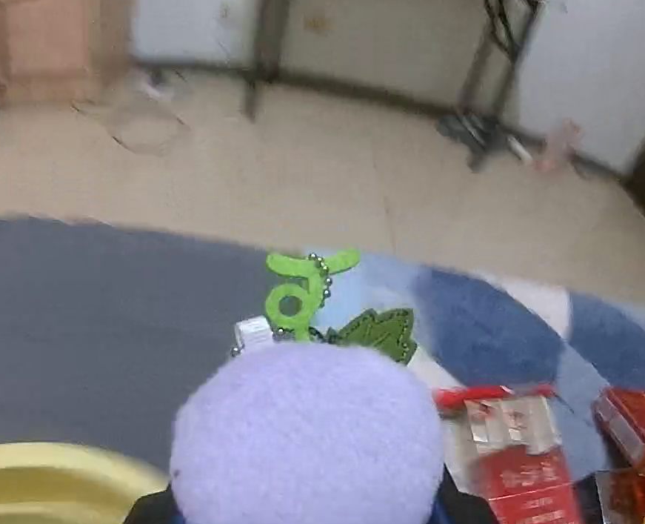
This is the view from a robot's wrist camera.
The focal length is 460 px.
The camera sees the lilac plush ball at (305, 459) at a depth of 0.3 feet.
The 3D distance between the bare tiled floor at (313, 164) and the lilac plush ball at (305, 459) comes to 4.5 feet.
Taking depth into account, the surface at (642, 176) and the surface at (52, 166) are 8.5 feet apart.
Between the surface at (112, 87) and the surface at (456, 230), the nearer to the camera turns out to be the surface at (456, 230).
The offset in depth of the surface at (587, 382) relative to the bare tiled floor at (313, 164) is -3.8 feet.
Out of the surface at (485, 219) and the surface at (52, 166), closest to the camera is the surface at (52, 166).
